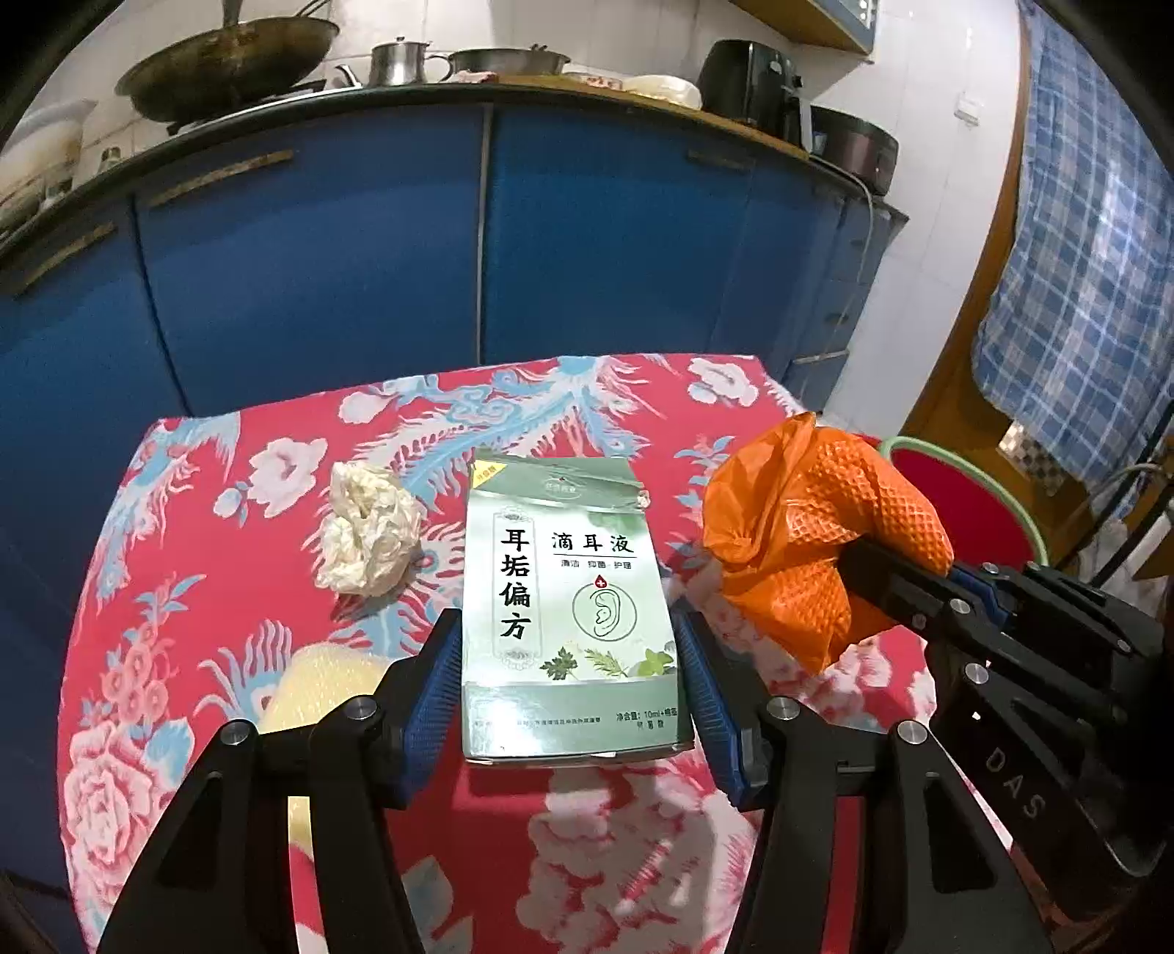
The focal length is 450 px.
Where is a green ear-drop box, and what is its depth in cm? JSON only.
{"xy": [569, 610], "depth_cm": 11.5}
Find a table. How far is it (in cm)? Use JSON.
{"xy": [221, 588], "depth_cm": 18.6}
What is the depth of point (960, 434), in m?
0.963
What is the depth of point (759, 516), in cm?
14.6
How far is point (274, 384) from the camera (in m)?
0.420
